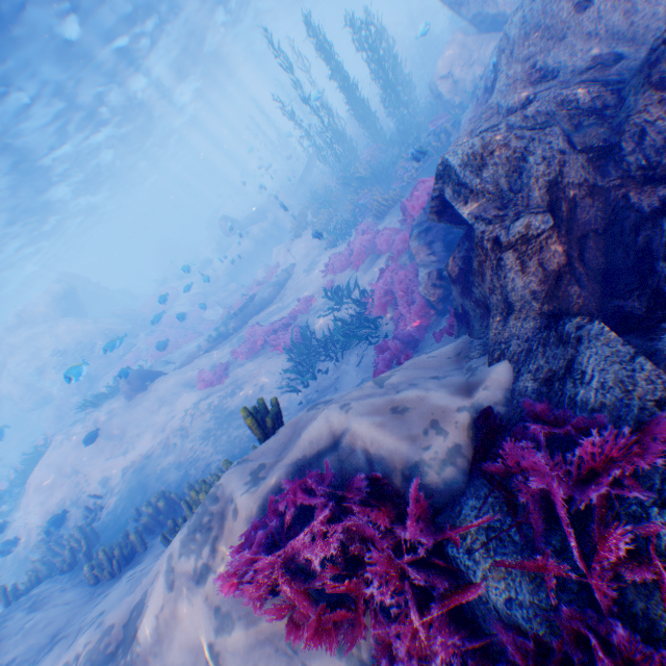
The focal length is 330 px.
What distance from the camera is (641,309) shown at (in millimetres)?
3100

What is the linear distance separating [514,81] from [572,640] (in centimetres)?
714

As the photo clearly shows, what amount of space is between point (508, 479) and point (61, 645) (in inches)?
256

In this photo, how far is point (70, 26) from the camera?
1269 cm

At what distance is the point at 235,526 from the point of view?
343cm

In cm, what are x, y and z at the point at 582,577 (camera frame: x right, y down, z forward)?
(152, 149, 203)

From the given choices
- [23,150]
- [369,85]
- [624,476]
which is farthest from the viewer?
[369,85]

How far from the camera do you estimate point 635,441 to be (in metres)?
2.15

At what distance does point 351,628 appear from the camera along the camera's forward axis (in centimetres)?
271

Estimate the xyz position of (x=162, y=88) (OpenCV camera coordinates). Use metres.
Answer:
(-13.20, -18.93, 25.83)

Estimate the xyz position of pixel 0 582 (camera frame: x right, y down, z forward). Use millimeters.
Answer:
(-12028, 9016, 12047)

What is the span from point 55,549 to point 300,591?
12.8 meters

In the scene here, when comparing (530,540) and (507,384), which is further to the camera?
(507,384)

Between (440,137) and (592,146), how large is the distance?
10.9 metres

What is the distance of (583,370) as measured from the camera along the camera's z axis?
2.78 metres

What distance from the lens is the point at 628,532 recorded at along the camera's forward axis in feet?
6.59

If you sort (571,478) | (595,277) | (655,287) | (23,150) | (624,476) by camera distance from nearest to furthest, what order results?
1. (624,476)
2. (571,478)
3. (655,287)
4. (595,277)
5. (23,150)

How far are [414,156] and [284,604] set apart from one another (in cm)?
1100

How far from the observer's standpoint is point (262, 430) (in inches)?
186

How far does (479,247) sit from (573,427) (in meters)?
2.21

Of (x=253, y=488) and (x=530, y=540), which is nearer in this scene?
(x=530, y=540)

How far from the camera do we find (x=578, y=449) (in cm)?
226

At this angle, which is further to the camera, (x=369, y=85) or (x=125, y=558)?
(x=369, y=85)
